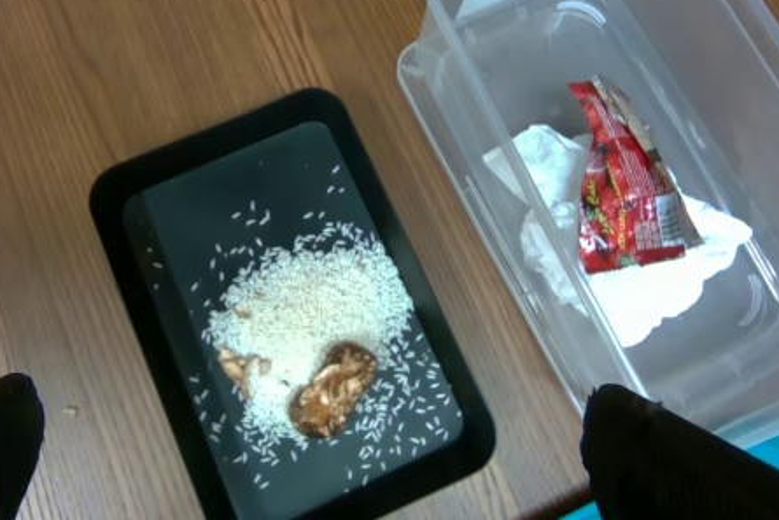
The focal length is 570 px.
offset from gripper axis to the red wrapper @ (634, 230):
8.0 in to the right / 3.9 in down
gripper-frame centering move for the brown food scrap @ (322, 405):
0.2 in to the right / 8.4 in down
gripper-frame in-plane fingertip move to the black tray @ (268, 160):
1.4 in to the left / 3.2 in down
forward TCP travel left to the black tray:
12.8 in
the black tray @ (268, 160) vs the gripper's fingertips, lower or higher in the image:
higher
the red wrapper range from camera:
14.2 in
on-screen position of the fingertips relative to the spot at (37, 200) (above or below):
below
